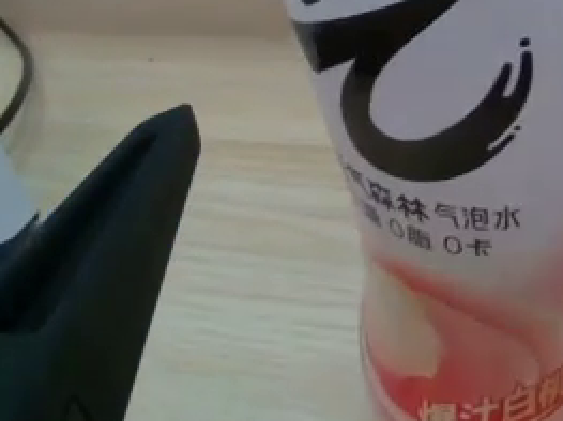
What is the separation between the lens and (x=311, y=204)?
0.285 metres

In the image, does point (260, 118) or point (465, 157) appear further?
point (260, 118)

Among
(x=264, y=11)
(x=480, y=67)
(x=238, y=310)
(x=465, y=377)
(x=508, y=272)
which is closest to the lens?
(x=480, y=67)

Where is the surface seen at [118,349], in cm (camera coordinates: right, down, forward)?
(-2.0, 1.8, 9.8)

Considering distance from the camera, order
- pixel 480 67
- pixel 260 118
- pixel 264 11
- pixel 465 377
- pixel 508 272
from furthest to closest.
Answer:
pixel 264 11 → pixel 260 118 → pixel 465 377 → pixel 508 272 → pixel 480 67

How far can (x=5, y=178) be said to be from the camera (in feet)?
0.947

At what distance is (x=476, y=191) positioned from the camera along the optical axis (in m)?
0.102

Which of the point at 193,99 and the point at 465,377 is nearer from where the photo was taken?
the point at 465,377

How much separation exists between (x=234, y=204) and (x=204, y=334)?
0.214 ft

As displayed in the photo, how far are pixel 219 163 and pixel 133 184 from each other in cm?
21.3

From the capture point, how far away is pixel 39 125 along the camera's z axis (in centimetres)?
38.3

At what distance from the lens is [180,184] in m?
0.121

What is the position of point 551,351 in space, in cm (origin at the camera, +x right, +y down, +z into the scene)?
(5.2, 2.8, 13.2)

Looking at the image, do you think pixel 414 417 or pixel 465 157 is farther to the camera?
pixel 414 417

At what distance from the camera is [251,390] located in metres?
0.227

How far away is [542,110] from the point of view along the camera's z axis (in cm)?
9.0

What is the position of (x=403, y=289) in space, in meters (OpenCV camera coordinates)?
(0.023, 0.015, 0.132)

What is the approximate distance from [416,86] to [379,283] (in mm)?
56

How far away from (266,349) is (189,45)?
0.755 ft

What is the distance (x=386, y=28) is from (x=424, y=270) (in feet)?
0.161

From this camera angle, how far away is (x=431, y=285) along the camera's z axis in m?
0.124

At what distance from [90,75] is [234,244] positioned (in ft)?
0.598

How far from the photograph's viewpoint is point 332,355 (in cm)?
22.8
